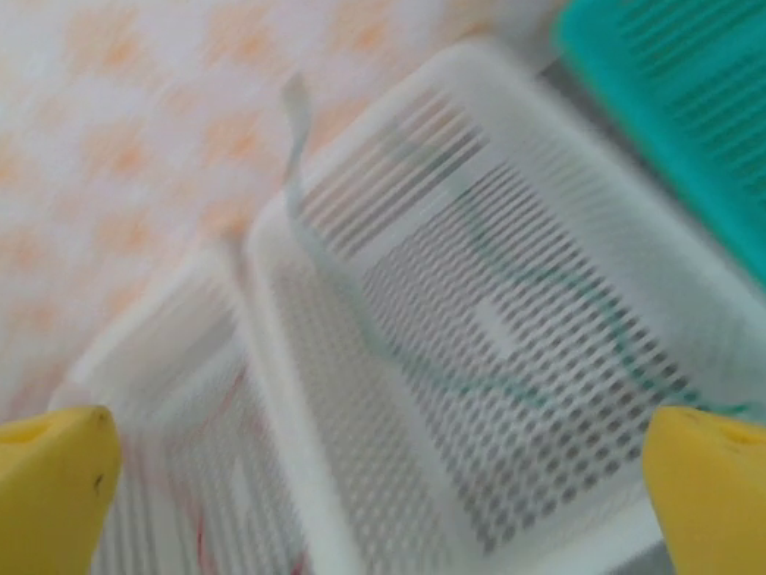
Question: Looking across the image horizontally, which side of the teal basket located at [706, 40] are the gripper fingers on?
Answer: left

Question: In terms of the image's left and right, which way does the teal basket located at [706, 40] go to reach the white basket located at [468, 380]?
Answer: left

Question: in the picture, is the white basket located at [468, 380] down or up relative to the teal basket located at [706, 40]?
Answer: down

